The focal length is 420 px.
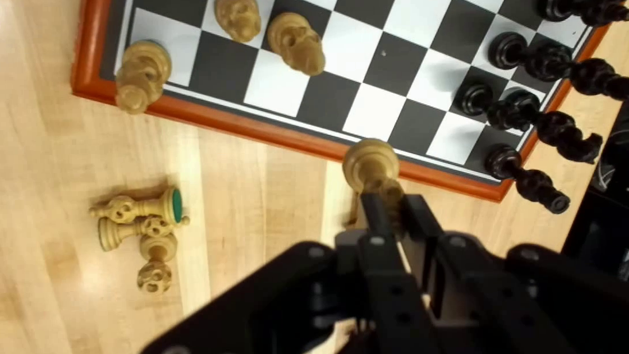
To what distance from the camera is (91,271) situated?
0.368 meters

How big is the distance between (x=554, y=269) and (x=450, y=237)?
0.094ft

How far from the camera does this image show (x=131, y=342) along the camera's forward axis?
16.35 inches

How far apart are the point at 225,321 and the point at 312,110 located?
0.240m

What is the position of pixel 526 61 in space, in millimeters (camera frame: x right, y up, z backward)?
(146, 79, -288)

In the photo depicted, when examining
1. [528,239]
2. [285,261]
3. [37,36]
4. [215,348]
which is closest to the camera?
[215,348]

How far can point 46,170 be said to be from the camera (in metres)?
0.322

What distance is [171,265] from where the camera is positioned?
38.1cm

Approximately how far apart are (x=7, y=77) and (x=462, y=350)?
333 mm

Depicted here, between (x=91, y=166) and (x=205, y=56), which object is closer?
(x=205, y=56)

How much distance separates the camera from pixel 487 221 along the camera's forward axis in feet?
1.435

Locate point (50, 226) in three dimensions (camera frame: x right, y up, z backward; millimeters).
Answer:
(-214, -40, -344)

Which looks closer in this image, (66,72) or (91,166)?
(66,72)

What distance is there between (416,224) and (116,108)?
0.820 feet

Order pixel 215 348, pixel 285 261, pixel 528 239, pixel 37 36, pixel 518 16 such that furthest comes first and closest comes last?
pixel 528 239 > pixel 518 16 > pixel 37 36 > pixel 285 261 > pixel 215 348

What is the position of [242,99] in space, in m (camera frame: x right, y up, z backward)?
(-0.051, 0.056, -0.302)

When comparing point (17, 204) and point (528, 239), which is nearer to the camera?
point (17, 204)

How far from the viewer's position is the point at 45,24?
0.920ft

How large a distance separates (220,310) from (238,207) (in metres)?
0.275

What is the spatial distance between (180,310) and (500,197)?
0.328 m

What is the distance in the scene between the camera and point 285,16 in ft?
0.896

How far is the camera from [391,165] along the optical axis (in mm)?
201

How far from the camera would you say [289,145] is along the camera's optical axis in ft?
1.093
